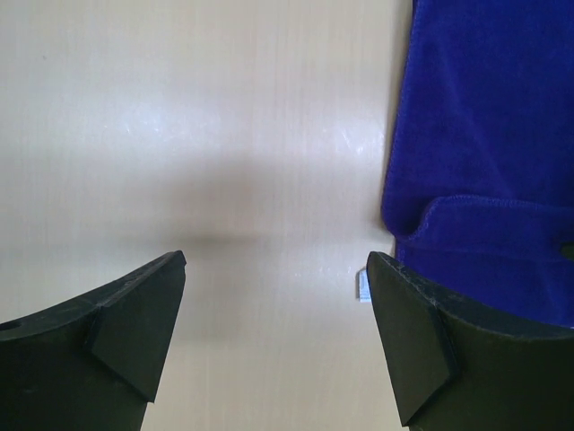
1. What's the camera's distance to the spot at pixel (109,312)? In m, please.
0.09 meters, roughly.
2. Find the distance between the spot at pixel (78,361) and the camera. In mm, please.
I'd estimate 76 millimeters.
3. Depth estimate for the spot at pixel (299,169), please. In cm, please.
The spot at pixel (299,169) sits about 22 centimeters away.
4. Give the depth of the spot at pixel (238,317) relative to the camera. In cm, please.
I'd estimate 23 centimeters.
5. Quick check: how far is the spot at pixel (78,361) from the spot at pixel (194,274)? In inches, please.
Straight line: 6 inches.
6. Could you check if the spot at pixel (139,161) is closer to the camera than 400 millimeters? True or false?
true
